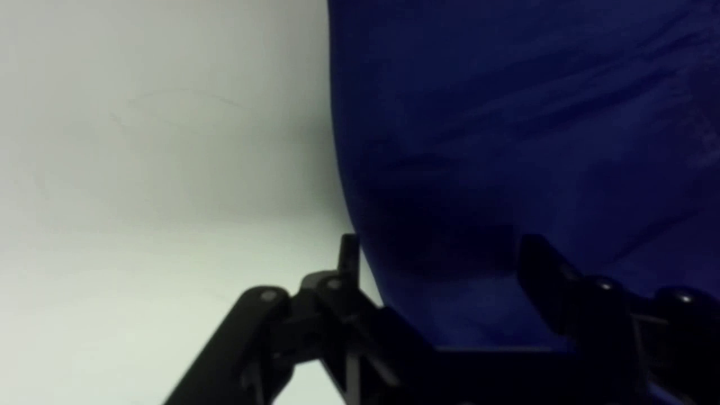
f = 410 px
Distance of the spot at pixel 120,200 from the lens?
7.9 in
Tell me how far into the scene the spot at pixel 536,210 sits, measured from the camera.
7.1 in
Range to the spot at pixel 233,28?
7.7 in
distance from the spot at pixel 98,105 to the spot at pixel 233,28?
2.8 in
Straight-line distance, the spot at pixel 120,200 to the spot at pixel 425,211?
5.8 in
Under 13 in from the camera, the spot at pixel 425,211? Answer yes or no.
yes
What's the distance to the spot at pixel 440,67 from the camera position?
6.6 in
